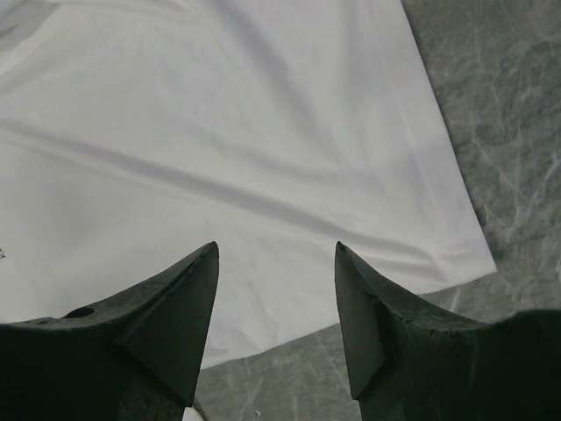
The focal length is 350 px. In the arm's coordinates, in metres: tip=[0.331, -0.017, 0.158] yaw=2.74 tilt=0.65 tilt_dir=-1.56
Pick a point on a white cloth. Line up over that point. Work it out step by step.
White cloth: at (272, 129)
Where the gripper would land: (336, 182)
Error right in the image ≈ -0.055 m
Error up in the image ≈ 0.043 m
Image right, in the arm's axes = (cos(yaw), sin(yaw)) = (cos(2.74), sin(2.74)) = (-0.920, 0.391)
Image up, in the arm's axes = (-sin(yaw), cos(yaw)) = (-0.391, -0.920)
Move = error right * image right + error up * image up = -0.055 * (-0.920, 0.391) + 0.043 * (-0.391, -0.920) = (0.034, -0.061) m
Target = tip + move = (0.331, -0.017) + (0.034, -0.061) = (0.365, -0.078) m
Distance to move = sqrt(0.034^2 + (-0.061)^2) = 0.070 m
Lined up before the move (within 0.02 m)? 0.070 >= 0.02, so no
